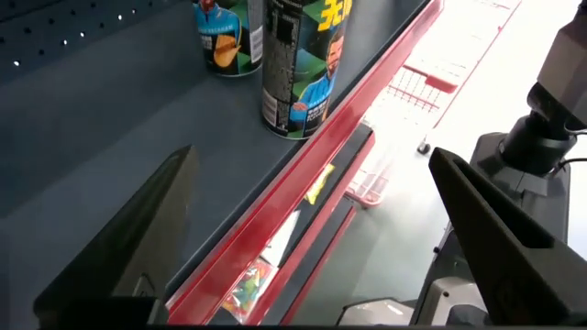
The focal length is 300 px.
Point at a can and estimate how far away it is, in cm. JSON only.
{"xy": [304, 22], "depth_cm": 21.3}
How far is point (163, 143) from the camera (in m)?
0.28
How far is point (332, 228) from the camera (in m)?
1.18
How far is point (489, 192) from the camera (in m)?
0.10
